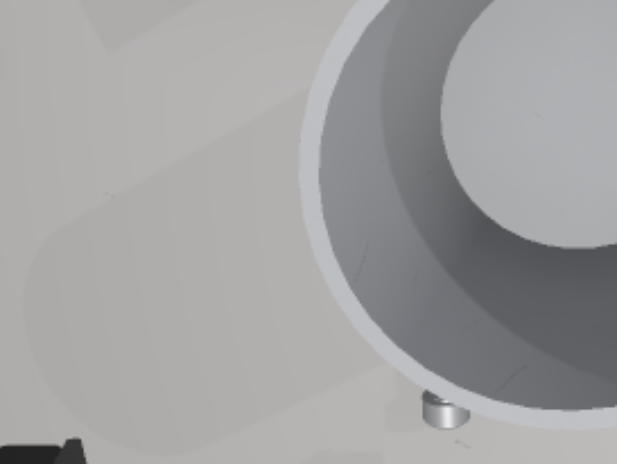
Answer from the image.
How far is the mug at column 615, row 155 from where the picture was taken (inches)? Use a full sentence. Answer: The distance from the camera to the mug at column 615, row 155 is 6.5in.
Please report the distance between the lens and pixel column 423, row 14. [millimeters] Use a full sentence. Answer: From where the picture was taken, pixel column 423, row 14 is about 120mm away.
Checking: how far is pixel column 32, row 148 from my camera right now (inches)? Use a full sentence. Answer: Seen from the camera, pixel column 32, row 148 lies at a depth of 9.0in.
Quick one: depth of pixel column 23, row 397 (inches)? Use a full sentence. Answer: Along the camera's viewing axis, pixel column 23, row 397 is 10.2in out.
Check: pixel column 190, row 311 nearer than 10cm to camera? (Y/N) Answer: N.
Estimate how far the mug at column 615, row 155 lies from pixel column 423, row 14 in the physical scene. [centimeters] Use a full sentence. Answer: From pixel column 423, row 14 to the mug at column 615, row 155 it is 7.0cm.
